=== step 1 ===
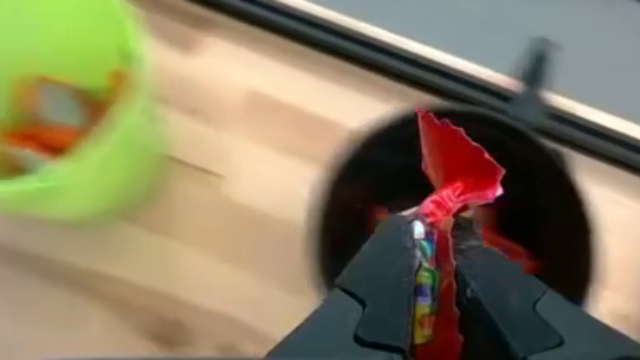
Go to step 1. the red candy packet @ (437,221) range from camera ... 101 millimeters
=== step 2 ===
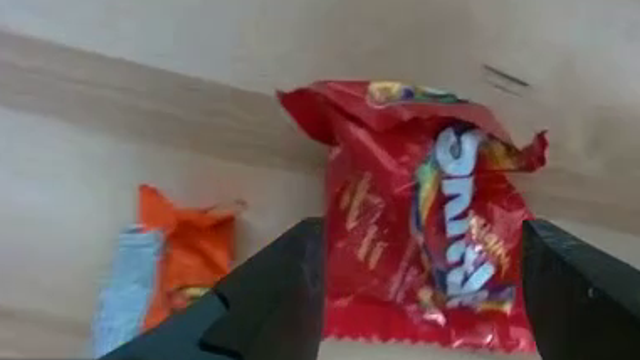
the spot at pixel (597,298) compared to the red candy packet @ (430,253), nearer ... the spot at pixel (597,298)
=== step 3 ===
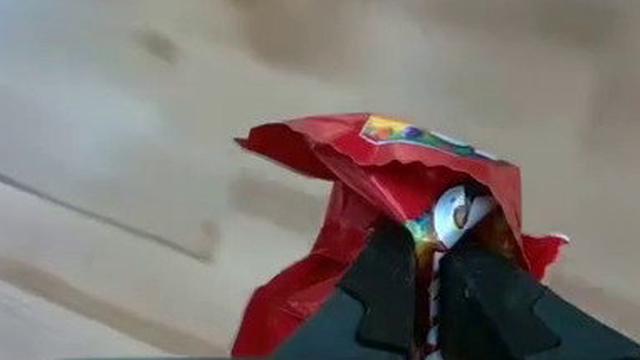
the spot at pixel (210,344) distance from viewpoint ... 243 millimeters
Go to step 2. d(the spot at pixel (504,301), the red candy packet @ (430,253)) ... 25 millimeters
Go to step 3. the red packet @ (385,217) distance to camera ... 103 millimeters
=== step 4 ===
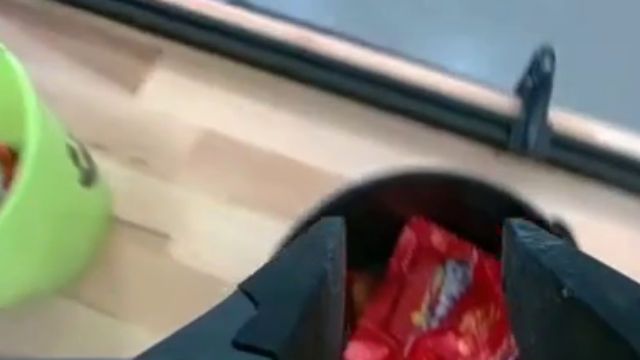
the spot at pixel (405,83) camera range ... 363 millimeters
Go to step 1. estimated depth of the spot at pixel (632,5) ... 1475 millimeters
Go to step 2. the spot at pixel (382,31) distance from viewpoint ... 128 millimeters
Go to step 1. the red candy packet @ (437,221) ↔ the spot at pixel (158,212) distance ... 329 millimeters
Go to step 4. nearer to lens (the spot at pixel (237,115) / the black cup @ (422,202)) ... the black cup @ (422,202)
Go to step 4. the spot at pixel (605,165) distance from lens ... 329 millimeters
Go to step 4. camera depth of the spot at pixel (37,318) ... 352 millimeters
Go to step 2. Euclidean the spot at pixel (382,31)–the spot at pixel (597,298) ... 80 millimeters
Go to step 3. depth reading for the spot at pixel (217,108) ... 240 millimeters
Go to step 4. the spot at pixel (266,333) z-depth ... 66 millimeters
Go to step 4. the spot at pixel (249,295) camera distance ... 76 millimeters
